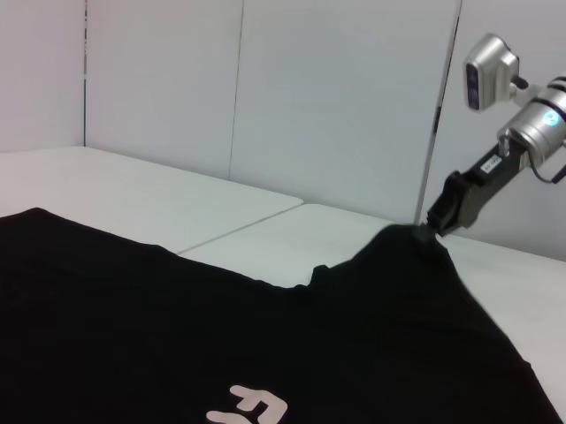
[request] Which is nearest the camera out of the spot at 46,238 and the spot at 88,154?
[reply] The spot at 46,238.
[request] Checking: how far is the spot at 156,316 from my camera right now in millimetres?
[reply] 470 mm.
[request] Which object, the spot at 217,244 or the spot at 104,379, has more distance to the camera?
[reply] The spot at 217,244.
[request] Which one is farther, camera-wise: the spot at 163,117 or the spot at 261,340?
[reply] The spot at 163,117.
[request] dist the spot at 156,316 to the spot at 163,117 in millimetres?
[reply] 646 mm.
[request] Give the 3D distance separating the spot at 217,244 and the spot at 46,238. (Unit: millimetres)
[reply] 198 mm.
